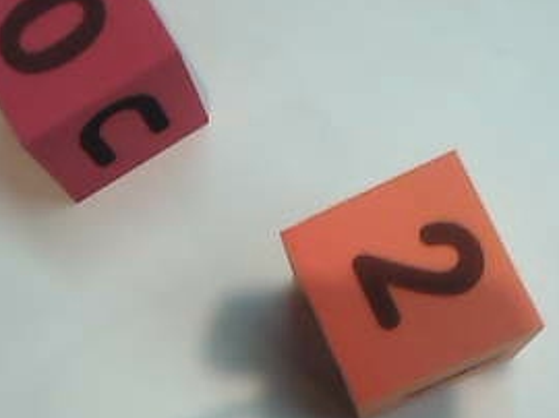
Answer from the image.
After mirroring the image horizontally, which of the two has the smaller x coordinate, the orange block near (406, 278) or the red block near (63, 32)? the orange block
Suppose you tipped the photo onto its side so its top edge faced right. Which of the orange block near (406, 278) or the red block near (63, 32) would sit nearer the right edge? the red block
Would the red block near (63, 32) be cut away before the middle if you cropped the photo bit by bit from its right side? no
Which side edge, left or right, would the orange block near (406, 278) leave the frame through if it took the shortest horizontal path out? right
